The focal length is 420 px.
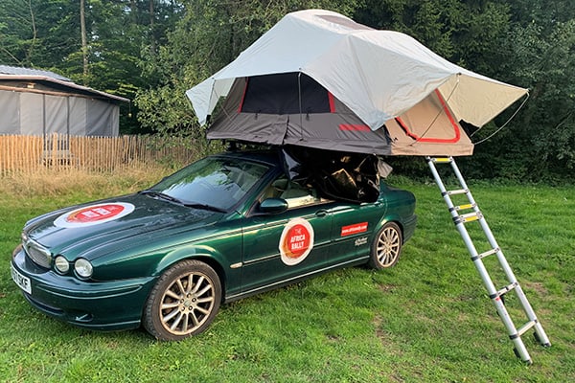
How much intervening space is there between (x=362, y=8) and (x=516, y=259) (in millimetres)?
9162

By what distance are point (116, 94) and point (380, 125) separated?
73.0 feet

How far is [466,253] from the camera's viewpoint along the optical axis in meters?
5.97

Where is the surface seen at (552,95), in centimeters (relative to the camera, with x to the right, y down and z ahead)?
(785, -285, 1251)

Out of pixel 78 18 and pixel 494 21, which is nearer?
pixel 494 21

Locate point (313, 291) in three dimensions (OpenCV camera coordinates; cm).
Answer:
(28, 105, 441)

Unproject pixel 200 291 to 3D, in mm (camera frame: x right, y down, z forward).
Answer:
(-704, 813, 3428)

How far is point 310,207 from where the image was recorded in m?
4.22

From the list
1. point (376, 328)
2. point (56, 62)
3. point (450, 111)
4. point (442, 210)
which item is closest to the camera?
point (376, 328)

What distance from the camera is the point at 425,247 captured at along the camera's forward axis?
6258 millimetres

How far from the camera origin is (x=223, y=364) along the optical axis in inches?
120

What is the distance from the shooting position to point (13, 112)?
14742 mm

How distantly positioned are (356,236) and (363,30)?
220 centimetres

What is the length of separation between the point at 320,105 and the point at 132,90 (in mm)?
20459

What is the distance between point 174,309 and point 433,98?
3.27m

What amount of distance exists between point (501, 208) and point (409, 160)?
4.54 m

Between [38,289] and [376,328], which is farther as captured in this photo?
[376,328]

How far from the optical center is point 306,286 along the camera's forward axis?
14.8 ft

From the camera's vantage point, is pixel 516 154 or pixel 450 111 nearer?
pixel 450 111

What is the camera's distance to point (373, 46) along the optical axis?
3943 millimetres

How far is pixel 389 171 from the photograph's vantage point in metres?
4.75

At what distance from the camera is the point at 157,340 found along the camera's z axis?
3.24 m

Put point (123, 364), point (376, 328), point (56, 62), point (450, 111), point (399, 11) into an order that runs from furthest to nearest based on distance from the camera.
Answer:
point (56, 62) → point (399, 11) → point (450, 111) → point (376, 328) → point (123, 364)
